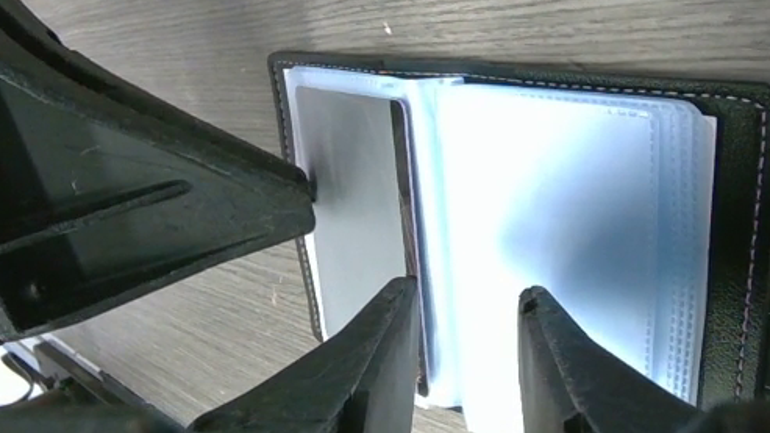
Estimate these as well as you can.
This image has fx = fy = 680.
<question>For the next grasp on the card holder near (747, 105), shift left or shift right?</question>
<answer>right</answer>
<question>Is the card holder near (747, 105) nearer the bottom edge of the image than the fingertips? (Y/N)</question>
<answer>N</answer>
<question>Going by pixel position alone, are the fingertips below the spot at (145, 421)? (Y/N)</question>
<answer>N</answer>
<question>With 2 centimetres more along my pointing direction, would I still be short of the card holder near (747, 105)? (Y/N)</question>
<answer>N</answer>
